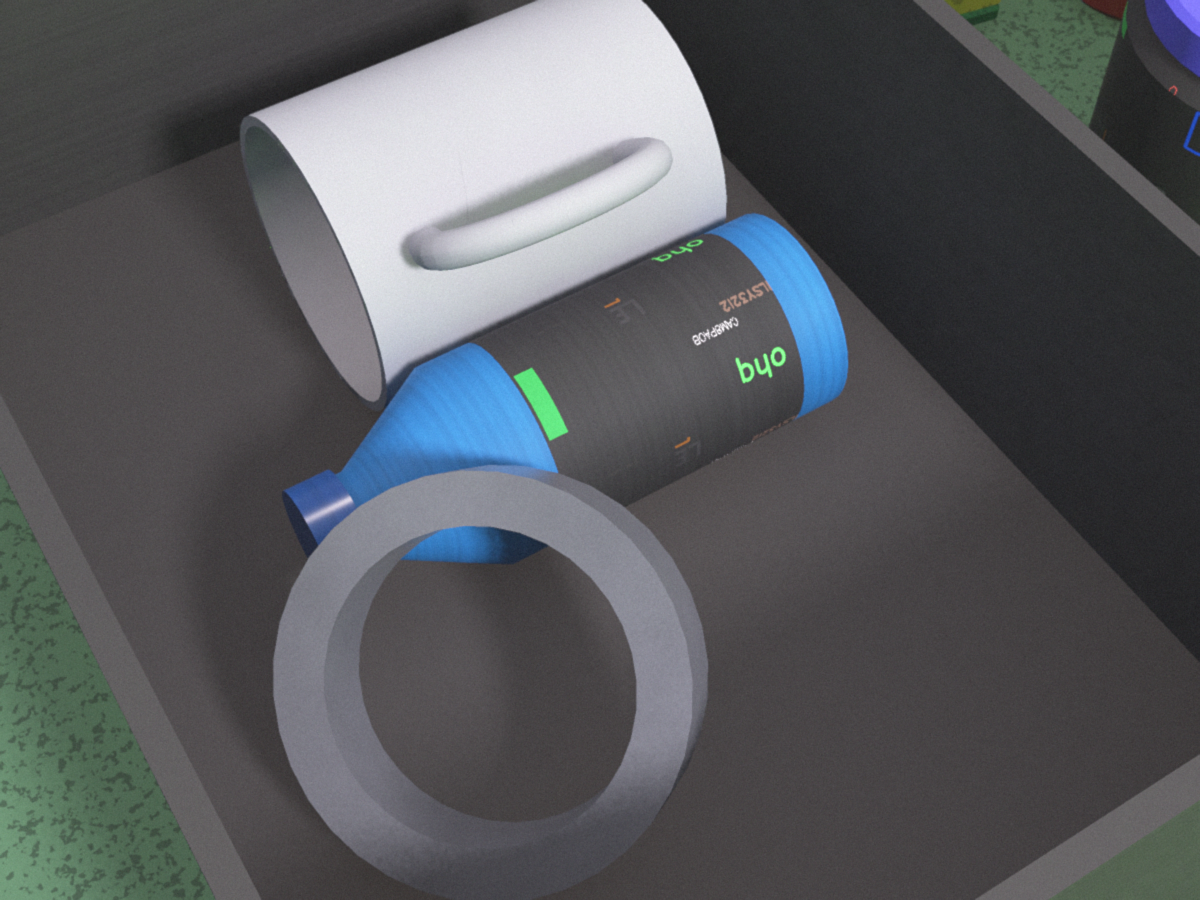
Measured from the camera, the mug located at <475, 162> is 17.7 inches away.
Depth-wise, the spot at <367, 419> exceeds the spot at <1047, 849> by 3.2 inches.
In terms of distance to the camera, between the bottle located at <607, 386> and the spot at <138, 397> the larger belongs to the spot at <138, 397>.
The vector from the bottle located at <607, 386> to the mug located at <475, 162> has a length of 2.8 inches.
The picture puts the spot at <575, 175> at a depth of 18.1 inches.
